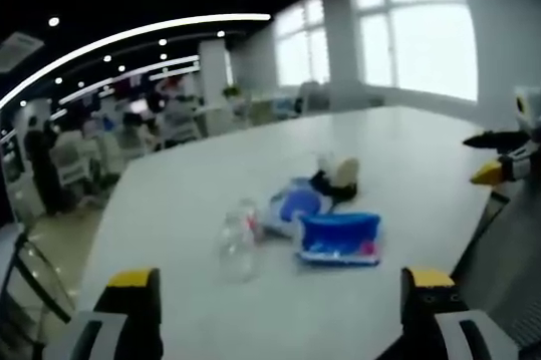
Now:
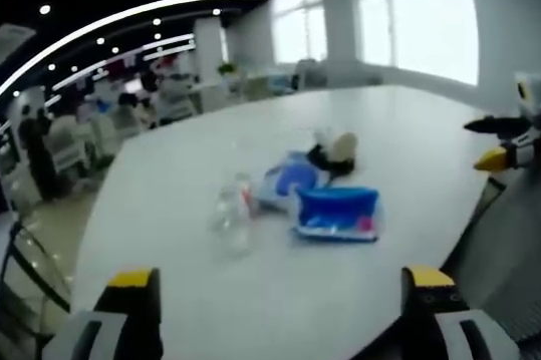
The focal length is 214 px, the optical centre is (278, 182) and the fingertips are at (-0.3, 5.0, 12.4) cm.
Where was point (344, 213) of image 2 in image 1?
[347, 238]
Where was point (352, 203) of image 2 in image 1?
[355, 228]
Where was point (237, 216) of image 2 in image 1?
[242, 242]
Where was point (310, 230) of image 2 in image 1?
[313, 255]
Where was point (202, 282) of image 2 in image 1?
[207, 303]
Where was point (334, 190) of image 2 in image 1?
[337, 216]
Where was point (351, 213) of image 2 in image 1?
[354, 238]
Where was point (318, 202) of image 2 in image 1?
[321, 227]
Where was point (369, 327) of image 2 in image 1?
[372, 346]
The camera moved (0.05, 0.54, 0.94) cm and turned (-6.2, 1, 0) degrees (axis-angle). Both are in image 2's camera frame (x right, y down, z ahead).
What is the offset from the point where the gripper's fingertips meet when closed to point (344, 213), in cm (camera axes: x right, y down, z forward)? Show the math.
Same point in image 1: (347, 238)
Lens distortion: small
With the camera's turn undone = (347, 238) rotated by (6.2, -1, 0) degrees = (341, 214)
Parallax in x = 341 - 344 = -3 px, too small to triangulate
Estimated depth ≈ 30.4 cm
Right of the camera ≈ 9.9 cm
Down from the camera ≈ 4.5 cm
Offset = (right, down, depth) - fingertips = (9.9, 4.5, 30.4) - (-0.3, 5.0, 12.4) = (10.2, -0.5, 18.0) cm
Between the fingers? no
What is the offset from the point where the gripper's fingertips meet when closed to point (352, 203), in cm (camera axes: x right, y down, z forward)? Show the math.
Same point in image 1: (355, 228)
Lens distortion: small
With the camera's turn undone = (355, 228) rotated by (6.2, -1, 0) degrees = (350, 204)
Parallax in x = 350 - 352 = -2 px, too small to triangulate
Estimated depth ≈ 30.2 cm
Right of the camera ≈ 11.0 cm
Down from the camera ≈ 3.0 cm
Offset = (right, down, depth) - fingertips = (11.0, 3.0, 30.2) - (-0.3, 5.0, 12.4) = (11.3, -2.0, 17.8) cm
Between the fingers? no
